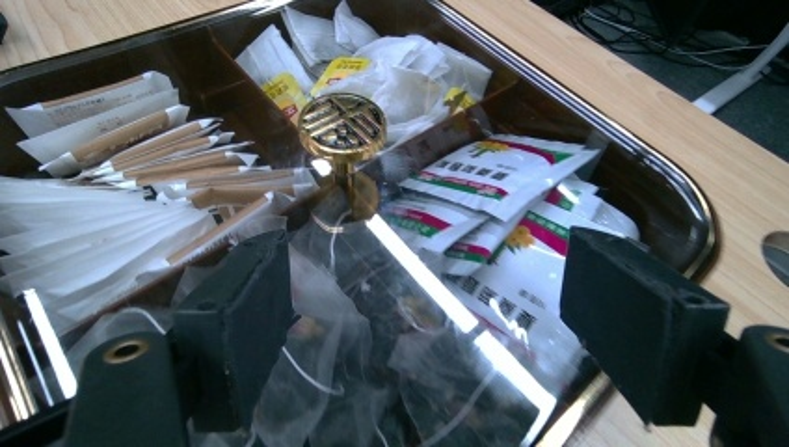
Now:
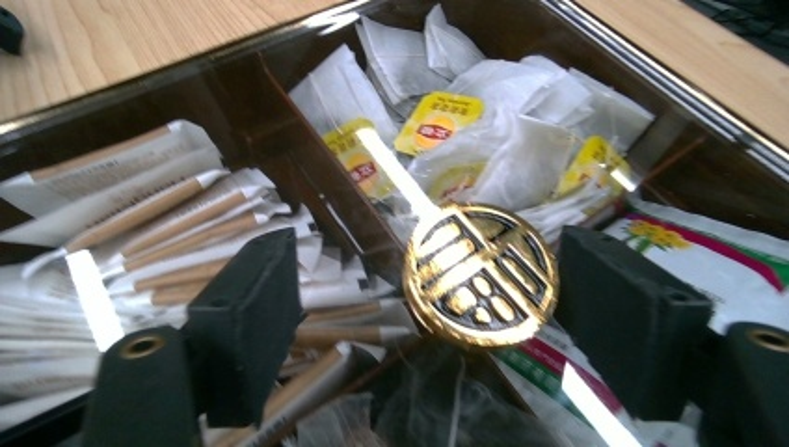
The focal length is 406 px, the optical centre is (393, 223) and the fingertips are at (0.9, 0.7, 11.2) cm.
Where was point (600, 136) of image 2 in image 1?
[458, 87]
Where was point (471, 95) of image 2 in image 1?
[363, 57]
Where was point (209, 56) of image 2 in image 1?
[171, 27]
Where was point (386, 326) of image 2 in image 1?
[297, 183]
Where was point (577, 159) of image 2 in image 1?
[443, 103]
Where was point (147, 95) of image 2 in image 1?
[126, 53]
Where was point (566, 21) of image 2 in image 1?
[433, 11]
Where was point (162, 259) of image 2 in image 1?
[141, 163]
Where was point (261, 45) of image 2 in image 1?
[209, 21]
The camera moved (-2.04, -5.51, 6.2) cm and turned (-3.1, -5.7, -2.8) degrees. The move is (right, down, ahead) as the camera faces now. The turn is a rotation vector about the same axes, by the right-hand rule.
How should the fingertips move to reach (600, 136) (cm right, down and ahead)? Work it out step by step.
Same point in image 1: (458, 87)
Lens distortion: small
Without the rotation = (458, 87) rotated by (3.1, 5.7, 2.8) degrees = (509, 63)
Disparity in x = 509 − 600 = -91 px
Pixels from centre = 509 − 393 = 116 px
Depth = (focal length × move right − pixels from centre × move ahead) / disparity = (406 × (-2.04) − 116 × 6.2) / (-91) = (-828.24 − 719.2) / (-91) = -1547.44 / (-91) = 17.0 cm
Right of the camera = (x − centre x) × depth / focal length = (600 − 393) × 17.0 / 406 = 8.7 cm
Down from the camera = (y − centre y) × depth / focal length = (136 − 223) × 17.0 / 406 = -3.6 cm
Offset = (right, down, depth) − fingertips = (8.7, -3.6, 17.0) − (0.9, 0.7, 11.2) = (7.8, -4.3, 5.8) cm
Between the fingers? no
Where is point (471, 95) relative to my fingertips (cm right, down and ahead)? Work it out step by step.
Same point in image 1: (363, 57)
Lens distortion: small
Without the rotation = (363, 57) rotated by (3.1, 5.7, 2.8) degrees = (412, 31)
Disparity in y = 31 − 95 = -64 px
Pixels from centre = 31 − 223 = -192 px
Depth = (focal length × move down − pixels from centre × move ahead) / disparity = (406 × (-5.51) − (-192) × 6.2) / (-64) = (-2237.06 − (-1190.4)) / (-64) = -1046.66 / (-64) = 16.4 cm
Right of the camera = (x − centre x) × depth / focal length = (471 − 393) × 16.4 / 406 = 3.2 cm
Down from the camera = (y − centre y) × depth / focal length = (95 − 223) × 16.4 / 406 = -5.2 cm
Offset = (right, down, depth) − fingertips = (3.2, -5.2, 16.4) − (0.9, 0.7, 11.2) = (2.3, -5.9, 5.2) cm
Between the fingers? no
